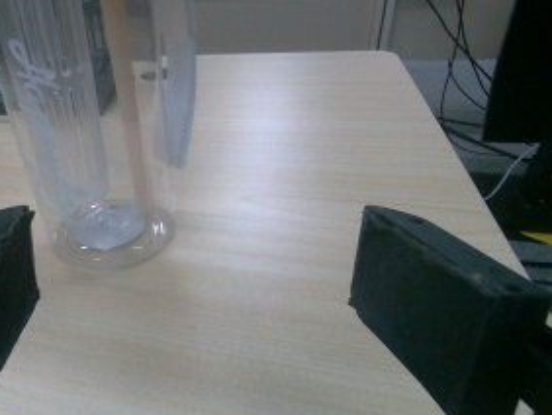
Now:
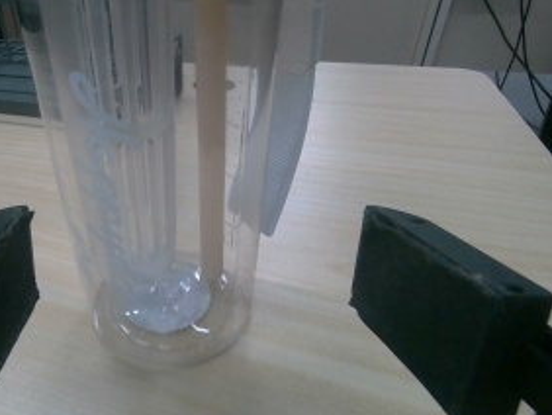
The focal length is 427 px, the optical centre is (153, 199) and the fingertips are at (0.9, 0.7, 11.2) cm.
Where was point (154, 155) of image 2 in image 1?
[79, 101]
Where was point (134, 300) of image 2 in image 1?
[81, 228]
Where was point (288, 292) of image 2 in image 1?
[208, 217]
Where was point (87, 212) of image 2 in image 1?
[39, 164]
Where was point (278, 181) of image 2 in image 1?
[182, 121]
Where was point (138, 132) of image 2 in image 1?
[63, 80]
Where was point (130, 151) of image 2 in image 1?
[60, 98]
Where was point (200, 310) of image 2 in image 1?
[135, 232]
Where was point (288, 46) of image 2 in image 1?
[173, 19]
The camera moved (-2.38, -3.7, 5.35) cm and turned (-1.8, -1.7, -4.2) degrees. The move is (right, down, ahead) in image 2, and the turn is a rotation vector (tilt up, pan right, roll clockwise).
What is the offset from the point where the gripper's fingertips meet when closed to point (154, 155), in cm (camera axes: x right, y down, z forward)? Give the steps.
In image 1: (79, 101)
Lens distortion: small
Without the rotation = (79, 101) rotated by (1.8, 1.7, 4.2) degrees = (99, 83)
Parallax in y = 83 - 155 = -72 px
Pixels from centre = 83 - 199 = -116 px
Depth = (focal length * move down - pixels from centre * move ahead) / parallax = (427 * (-3.7) - (-116) * 5.35) / (-72) = (-1579.9 - (-620.6)) / (-72) = -959.3 / (-72) = 13.3 cm
Right of the camera = (x - centre x) * depth / focal length = (154 - 153) * 13.3 / 427 = 0.0 cm
Down from the camera = (y - centre y) * depth / focal length = (155 - 199) * 13.3 / 427 = -1.4 cm
Offset = (right, down, depth) - fingertips = (0.0, -1.4, 13.3) - (0.9, 0.7, 11.2) = (-0.9, -2.1, 2.1) cm
Would the fingertips close on that exact spot? no
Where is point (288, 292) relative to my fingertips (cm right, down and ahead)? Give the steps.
In image 1: (208, 217)
Lens distortion: small
Without the rotation = (208, 217) rotated by (1.8, 1.7, 4.2) degrees = (220, 208)
Parallax in y = 208 - 292 = -84 px
Pixels from centre = 208 - 199 = 9 px
Depth = (focal length * move down - pixels from centre * move ahead) / parallax = (427 * (-3.7) - 9 * 5.35) / (-84) = (-1579.9 - 48.15) / (-84) = -1628.05 / (-84) = 19.4 cm
Right of the camera = (x - centre x) * depth / focal length = (288 - 153) * 19.4 / 427 = 6.1 cm
Down from the camera = (y - centre y) * depth / focal length = (292 - 199) * 19.4 / 427 = 4.2 cm
Offset = (right, down, depth) - fingertips = (6.1, 4.2, 19.4) - (0.9, 0.7, 11.2) = (5.2, 3.5, 8.2) cm
Would the fingertips close on that exact spot? no
